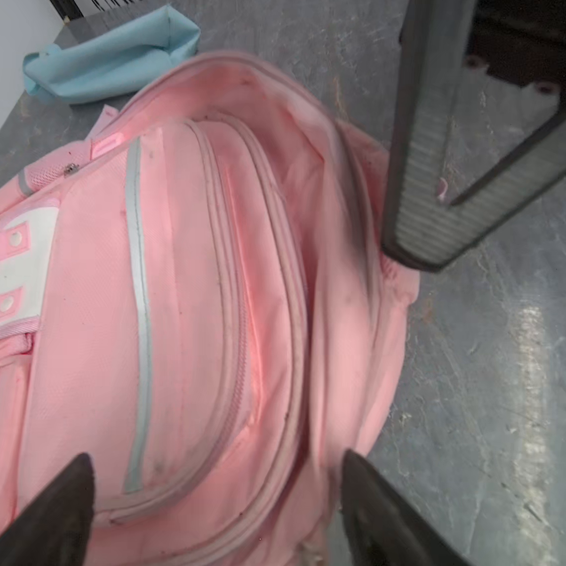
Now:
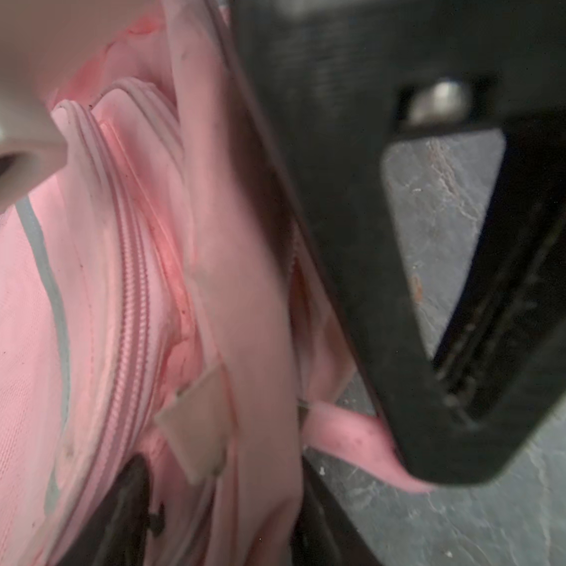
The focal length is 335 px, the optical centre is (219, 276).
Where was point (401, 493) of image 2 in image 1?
[378, 458]
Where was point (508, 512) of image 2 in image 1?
[454, 485]
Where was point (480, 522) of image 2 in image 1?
[433, 488]
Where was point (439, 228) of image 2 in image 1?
[458, 270]
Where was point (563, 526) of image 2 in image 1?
[491, 502]
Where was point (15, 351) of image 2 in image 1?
[103, 260]
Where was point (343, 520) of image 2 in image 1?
on the gripper
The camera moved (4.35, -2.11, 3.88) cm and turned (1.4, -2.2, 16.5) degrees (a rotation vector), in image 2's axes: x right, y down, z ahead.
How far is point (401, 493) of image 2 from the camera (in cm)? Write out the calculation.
Same point in image 1: (378, 458)
Lens distortion: small, but non-square pixels can throw off triangulation
Estimated depth ≈ 15.5 cm
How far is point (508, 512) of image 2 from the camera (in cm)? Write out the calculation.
Same point in image 1: (454, 485)
Lens distortion: small, but non-square pixels can throw off triangulation
Estimated depth ≈ 13.6 cm
